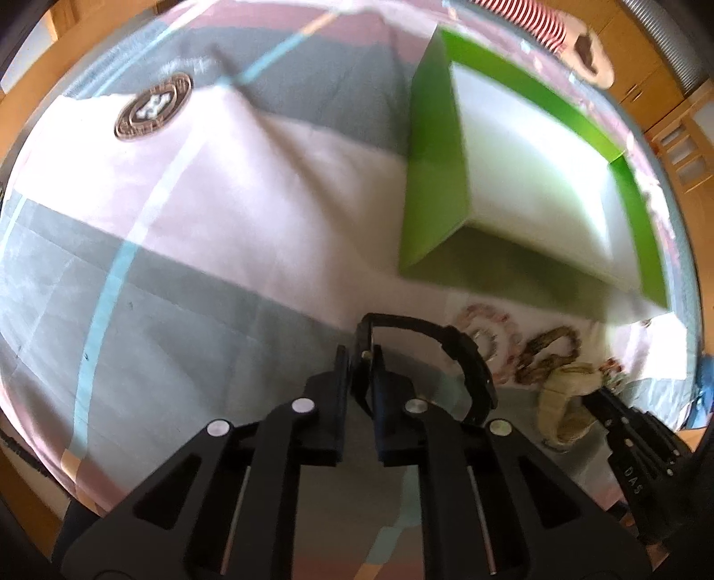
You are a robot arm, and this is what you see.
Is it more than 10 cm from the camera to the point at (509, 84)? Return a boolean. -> True
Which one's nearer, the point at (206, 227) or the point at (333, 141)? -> The point at (206, 227)
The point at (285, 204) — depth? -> 14.8 cm
